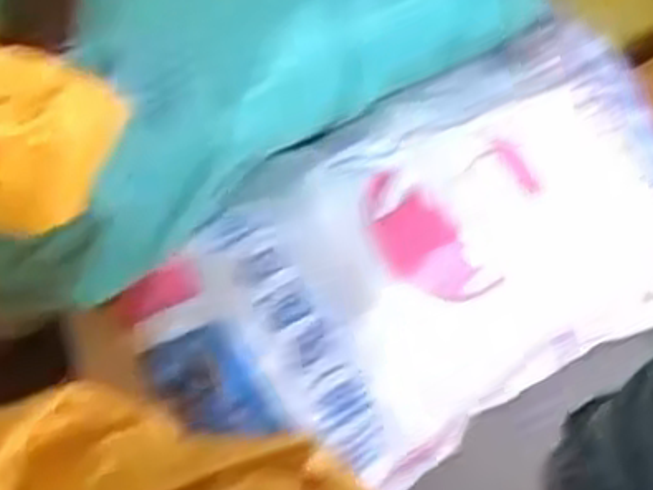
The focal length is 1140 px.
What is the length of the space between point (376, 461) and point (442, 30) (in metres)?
0.458

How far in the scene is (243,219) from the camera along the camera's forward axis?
43.61 inches

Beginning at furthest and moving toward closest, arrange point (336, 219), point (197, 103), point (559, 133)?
point (559, 133), point (336, 219), point (197, 103)

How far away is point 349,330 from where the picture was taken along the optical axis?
107.3 cm

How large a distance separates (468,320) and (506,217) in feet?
0.382

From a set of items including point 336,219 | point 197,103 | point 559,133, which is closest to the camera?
point 197,103

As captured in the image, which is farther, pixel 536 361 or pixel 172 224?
pixel 536 361

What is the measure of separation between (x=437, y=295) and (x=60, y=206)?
0.377m

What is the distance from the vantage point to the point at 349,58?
113.9cm

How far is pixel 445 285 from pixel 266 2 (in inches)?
13.13

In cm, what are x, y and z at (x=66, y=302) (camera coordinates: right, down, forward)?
(-23.8, 5.3, 106.9)

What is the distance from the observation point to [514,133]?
119.6cm

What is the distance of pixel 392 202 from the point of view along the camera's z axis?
113.2 centimetres

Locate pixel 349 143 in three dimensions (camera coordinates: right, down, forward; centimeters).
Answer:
(2.4, -10.5, 118.2)

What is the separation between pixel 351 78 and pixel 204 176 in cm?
20.6

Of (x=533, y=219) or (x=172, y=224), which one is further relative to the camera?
(x=533, y=219)

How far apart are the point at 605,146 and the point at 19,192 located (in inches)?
25.57

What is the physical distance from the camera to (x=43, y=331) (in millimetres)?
1133

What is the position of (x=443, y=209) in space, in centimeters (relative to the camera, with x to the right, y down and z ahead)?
(11.9, -3.6, 114.8)

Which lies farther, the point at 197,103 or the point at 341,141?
the point at 341,141

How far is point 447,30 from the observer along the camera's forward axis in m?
1.220

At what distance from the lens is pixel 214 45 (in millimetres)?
1021

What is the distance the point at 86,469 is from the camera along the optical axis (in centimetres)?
60.4
